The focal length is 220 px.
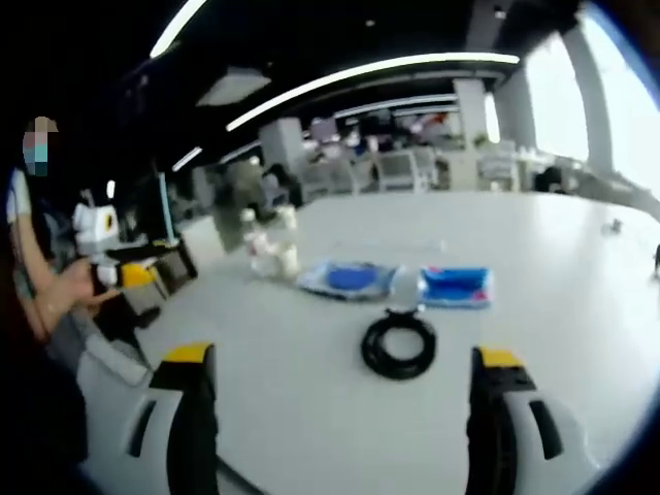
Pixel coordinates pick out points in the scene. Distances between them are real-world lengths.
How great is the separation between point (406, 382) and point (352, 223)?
612mm

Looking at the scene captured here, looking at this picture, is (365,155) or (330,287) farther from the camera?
(365,155)

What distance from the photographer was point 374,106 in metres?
4.759

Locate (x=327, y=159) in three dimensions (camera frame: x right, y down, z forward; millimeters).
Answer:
(-170, -1319, 2898)

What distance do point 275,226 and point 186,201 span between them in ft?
17.471

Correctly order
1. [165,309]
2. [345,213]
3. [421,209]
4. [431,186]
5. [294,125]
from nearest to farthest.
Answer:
1. [165,309]
2. [421,209]
3. [345,213]
4. [431,186]
5. [294,125]

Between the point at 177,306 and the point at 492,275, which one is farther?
the point at 177,306

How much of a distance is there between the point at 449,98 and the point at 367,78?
2177 millimetres

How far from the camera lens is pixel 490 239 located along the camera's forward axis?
1.575ft

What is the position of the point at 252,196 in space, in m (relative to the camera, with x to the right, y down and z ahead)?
(-2.197, -1.420, 5.096)

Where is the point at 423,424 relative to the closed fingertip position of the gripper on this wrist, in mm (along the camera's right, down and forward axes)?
(83, 137, 49)

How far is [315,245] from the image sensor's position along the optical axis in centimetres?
67.5

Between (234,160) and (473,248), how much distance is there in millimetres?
6381

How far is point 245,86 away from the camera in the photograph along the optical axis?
94.36 inches

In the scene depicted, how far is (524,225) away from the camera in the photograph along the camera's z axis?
50.0 centimetres

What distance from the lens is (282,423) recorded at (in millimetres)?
208

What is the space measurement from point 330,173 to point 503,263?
2571 mm

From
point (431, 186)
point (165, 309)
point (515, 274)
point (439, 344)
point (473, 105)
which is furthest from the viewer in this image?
point (473, 105)

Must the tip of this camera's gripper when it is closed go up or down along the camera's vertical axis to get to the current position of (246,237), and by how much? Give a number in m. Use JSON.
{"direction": "up", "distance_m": 0.093}

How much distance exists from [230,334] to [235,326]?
2.4 centimetres

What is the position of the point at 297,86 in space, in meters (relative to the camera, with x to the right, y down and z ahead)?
(-0.769, -3.057, 3.119)

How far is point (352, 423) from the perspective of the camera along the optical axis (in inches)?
7.85

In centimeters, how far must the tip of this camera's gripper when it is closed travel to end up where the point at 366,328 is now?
22.2

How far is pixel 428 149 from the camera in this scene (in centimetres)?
234.2

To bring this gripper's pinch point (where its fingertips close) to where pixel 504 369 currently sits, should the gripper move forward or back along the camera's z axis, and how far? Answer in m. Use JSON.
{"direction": "back", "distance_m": 0.062}

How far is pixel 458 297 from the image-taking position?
33.3 cm

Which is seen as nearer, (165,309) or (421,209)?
(165,309)
